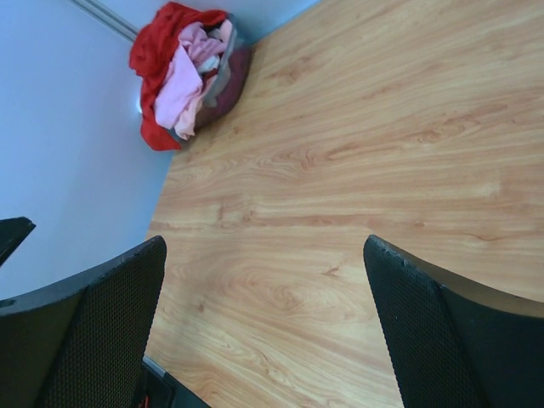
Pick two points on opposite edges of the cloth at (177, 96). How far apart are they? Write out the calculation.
Physical size ≈ 15.1 cm
Edge pixels: (165, 127), (191, 62)
Apparent size = sqrt((191 - 165)^2 + (127 - 62)^2) = 70 px
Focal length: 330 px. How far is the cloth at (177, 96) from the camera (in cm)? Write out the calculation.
Distance = focal length * physical size / apparent size = 330 * 15.1 / 70 = 71.2 cm
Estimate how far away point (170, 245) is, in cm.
71.1
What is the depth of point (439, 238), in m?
0.302
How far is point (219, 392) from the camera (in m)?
0.439
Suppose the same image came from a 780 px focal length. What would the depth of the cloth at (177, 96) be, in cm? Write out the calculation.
Distance = focal length * physical size / apparent size = 780 * 15.1 / 70 = 168.3 cm
